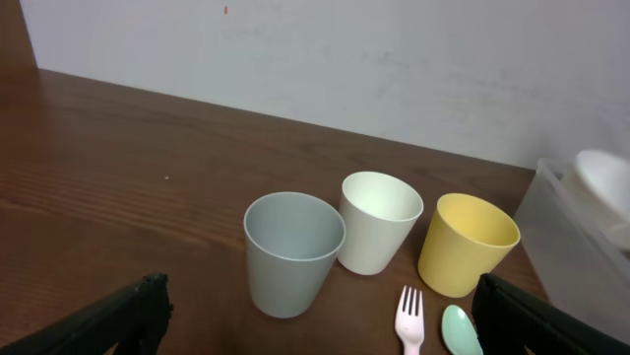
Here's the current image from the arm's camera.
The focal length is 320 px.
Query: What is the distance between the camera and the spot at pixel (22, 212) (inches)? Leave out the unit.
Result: 12.0
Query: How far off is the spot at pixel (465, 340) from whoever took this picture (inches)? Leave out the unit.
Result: 10.7
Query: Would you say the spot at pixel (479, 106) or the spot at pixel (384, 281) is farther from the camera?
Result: spot at pixel (479, 106)
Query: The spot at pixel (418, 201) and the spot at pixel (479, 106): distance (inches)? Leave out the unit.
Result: 14.0
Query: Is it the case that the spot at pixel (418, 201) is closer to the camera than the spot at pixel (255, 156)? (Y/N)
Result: Y
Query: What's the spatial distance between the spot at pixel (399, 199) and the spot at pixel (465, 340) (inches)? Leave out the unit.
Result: 5.4
